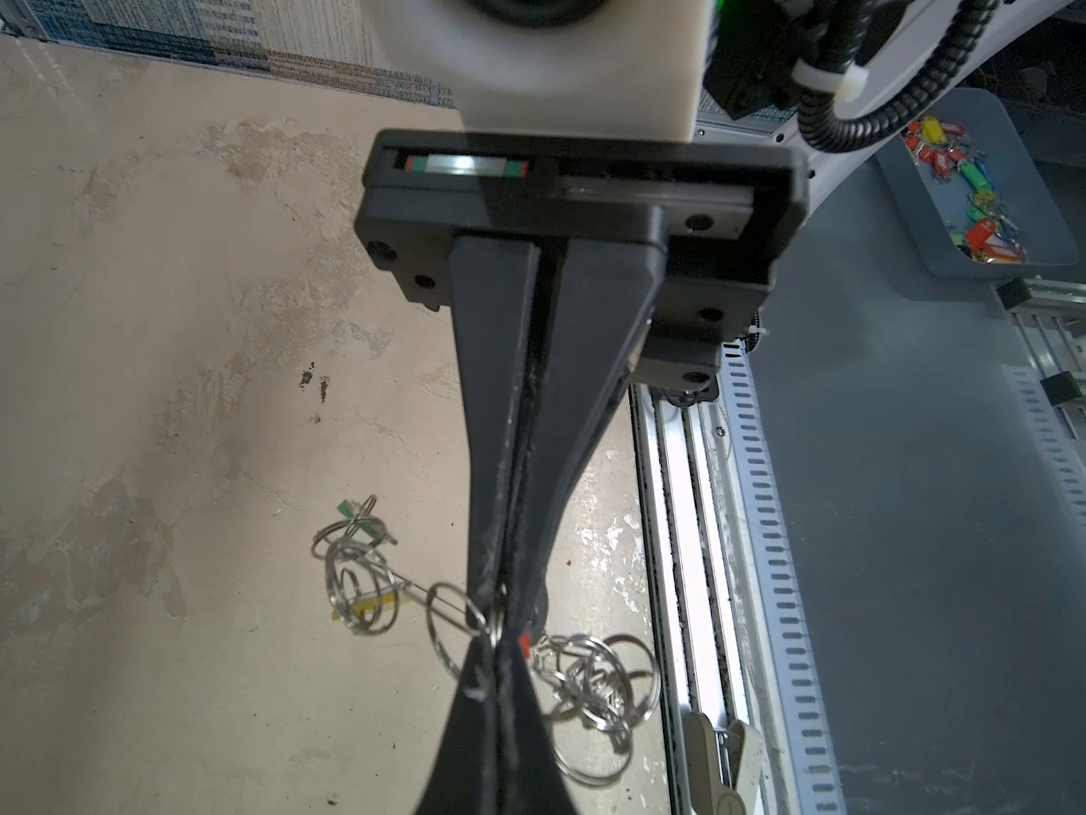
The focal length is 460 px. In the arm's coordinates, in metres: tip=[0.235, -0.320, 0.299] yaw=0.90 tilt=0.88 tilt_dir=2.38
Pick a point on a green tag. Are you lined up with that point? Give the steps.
Green tag: at (352, 511)
Where the gripper would land if lowered vertically: (487, 657)
Gap right in the image ≈ -0.081 m
Gap up in the image ≈ 0.076 m
Image right, in the arm's axes = (cos(yaw), sin(yaw)) = (cos(0.90), sin(0.90)) = (0.622, 0.783)
Image up, in the arm's axes = (-sin(yaw), cos(yaw)) = (-0.783, 0.622)
Move = gap right · image right + gap up · image up = -0.081 · (0.622, 0.783) + 0.076 · (-0.783, 0.622) = (-0.110, -0.016) m
Goal = tip + move = (0.235, -0.320) + (-0.110, -0.016) = (0.125, -0.336) m
Distance to move = √((-0.110)² + (-0.016)²) = 0.111 m
Lined up (within 0.02 m)? 0.111 ≥ 0.02, so no
